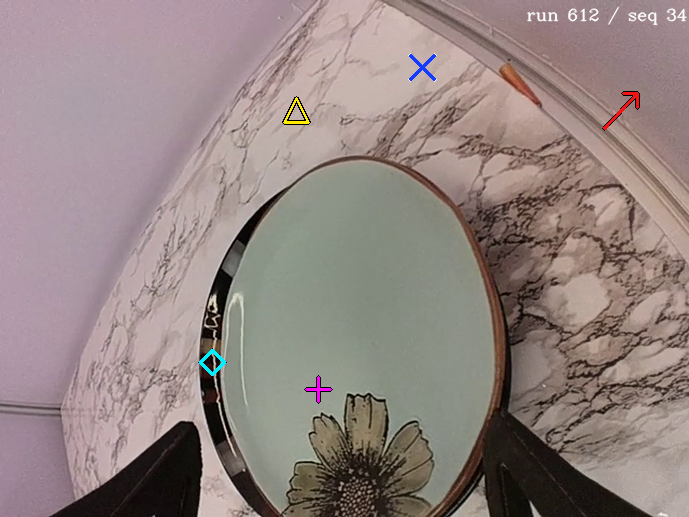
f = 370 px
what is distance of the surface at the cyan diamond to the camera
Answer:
0.258 m
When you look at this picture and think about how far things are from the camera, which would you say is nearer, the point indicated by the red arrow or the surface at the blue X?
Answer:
the point indicated by the red arrow
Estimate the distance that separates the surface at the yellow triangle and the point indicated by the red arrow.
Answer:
0.250 m
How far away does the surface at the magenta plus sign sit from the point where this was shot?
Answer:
0.210 m
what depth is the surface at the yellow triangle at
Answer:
0.295 m
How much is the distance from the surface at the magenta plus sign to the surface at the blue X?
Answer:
0.215 m
